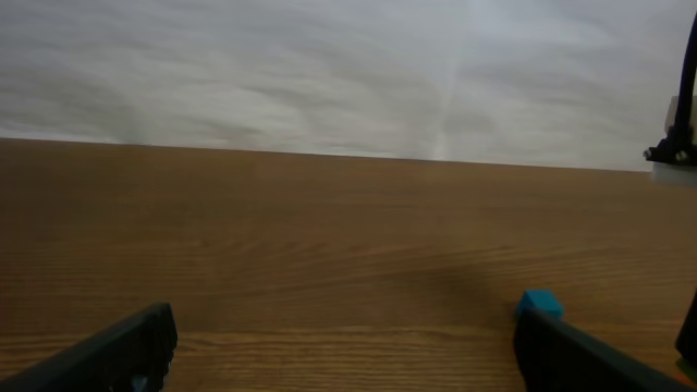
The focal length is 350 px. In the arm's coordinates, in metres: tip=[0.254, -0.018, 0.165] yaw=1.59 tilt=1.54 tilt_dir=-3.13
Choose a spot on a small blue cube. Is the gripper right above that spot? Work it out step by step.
Small blue cube: pixel (538, 297)
Spot straight below the gripper: below the picture
Offset right in the picture ≈ 0.192 m
Offset up in the picture ≈ 0.191 m
Picture right, in the arm's axes = (cos(yaw), sin(yaw)) = (cos(1.59), sin(1.59)) = (-0.019, 1.000)
Picture up, in the arm's axes = (-sin(yaw), cos(yaw)) = (-1.000, -0.019)
Move = offset right · picture right + offset up · picture up = 0.192 · (-0.019, 1.000) + 0.191 · (-1.000, -0.019) = (-0.195, 0.188) m
Goal = tip + move = (0.254, -0.018) + (-0.195, 0.188) = (0.059, 0.170) m
Distance to move = √((-0.195)² + 0.188²) = 0.271 m
Lined up (within 0.02 m)? 0.271 ≥ 0.02, so no
